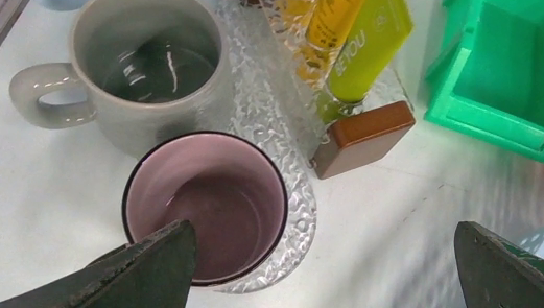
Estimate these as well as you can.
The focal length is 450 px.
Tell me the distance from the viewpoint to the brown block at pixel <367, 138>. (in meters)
It's 0.292 m away.
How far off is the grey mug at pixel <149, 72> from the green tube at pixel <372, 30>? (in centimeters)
~18.6 cm
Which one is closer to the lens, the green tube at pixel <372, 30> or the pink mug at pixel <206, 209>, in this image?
The green tube, it seems.
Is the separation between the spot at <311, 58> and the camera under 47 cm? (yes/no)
Yes.
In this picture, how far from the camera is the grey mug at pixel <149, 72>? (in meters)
Around 0.365 m.
